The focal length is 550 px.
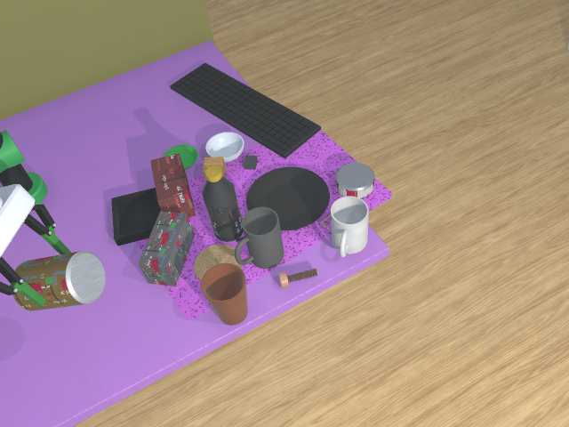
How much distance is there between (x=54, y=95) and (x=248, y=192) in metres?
0.689

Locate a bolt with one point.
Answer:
[295, 277]

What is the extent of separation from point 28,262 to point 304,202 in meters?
0.599

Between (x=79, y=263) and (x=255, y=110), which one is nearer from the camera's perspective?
(x=79, y=263)

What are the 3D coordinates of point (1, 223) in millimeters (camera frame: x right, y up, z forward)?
(-352, -13, 693)

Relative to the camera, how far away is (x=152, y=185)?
1.304 meters

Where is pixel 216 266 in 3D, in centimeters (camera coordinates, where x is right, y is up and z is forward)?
(-12.3, -9.6, 100.9)

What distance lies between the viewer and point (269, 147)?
1332 millimetres

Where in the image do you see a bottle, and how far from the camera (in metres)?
[222,205], 1.088 metres

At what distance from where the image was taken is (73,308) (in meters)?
1.109

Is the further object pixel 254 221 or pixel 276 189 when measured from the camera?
pixel 276 189

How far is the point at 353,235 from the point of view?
3.546 feet

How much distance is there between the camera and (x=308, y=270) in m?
1.091

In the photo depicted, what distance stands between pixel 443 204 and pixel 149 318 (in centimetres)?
136.9

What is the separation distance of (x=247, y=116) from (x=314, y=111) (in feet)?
3.797

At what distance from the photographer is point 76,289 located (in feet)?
2.461

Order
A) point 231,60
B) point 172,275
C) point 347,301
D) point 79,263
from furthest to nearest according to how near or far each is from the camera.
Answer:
point 231,60, point 347,301, point 172,275, point 79,263

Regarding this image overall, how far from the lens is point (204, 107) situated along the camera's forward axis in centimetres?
144.7

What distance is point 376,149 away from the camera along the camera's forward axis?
7.632ft

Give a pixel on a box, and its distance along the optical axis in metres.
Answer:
(167, 248), 1.089 metres
